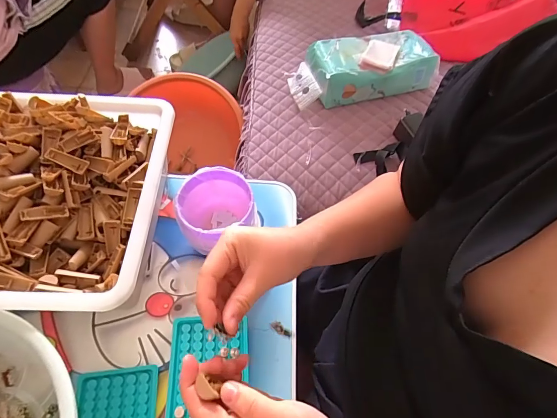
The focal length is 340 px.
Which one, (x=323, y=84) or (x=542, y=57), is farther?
(x=323, y=84)

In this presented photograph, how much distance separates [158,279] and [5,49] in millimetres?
879

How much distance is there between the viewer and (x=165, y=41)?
5.944ft

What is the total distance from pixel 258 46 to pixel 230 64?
10.46 inches

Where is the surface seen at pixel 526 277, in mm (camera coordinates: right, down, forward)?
(163, 45, 226)

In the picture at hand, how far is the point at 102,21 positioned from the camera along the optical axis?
1238 millimetres

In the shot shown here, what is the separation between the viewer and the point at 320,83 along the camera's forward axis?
76.8 centimetres

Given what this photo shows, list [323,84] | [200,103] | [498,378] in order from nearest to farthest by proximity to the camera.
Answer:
[498,378] < [323,84] < [200,103]

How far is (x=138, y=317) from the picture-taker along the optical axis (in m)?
0.482

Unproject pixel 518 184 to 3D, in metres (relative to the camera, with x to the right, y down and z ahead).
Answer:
(0.159, -0.017, 0.229)

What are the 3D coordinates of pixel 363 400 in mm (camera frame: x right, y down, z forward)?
(98, 221, 399)

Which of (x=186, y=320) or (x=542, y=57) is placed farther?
(x=186, y=320)

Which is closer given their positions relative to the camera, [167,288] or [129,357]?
[129,357]

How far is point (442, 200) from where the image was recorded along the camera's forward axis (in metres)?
0.294

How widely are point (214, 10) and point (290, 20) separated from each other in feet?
2.889

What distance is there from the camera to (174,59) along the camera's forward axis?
1.521 m

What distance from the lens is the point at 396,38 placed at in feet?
2.752

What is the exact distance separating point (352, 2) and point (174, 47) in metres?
1.077

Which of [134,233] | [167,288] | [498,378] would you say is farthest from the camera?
[167,288]

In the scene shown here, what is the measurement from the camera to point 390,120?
0.785m

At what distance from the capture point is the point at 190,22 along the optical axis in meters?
1.696

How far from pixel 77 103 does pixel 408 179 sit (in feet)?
1.568

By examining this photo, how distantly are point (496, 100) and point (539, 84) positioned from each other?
0.094 feet
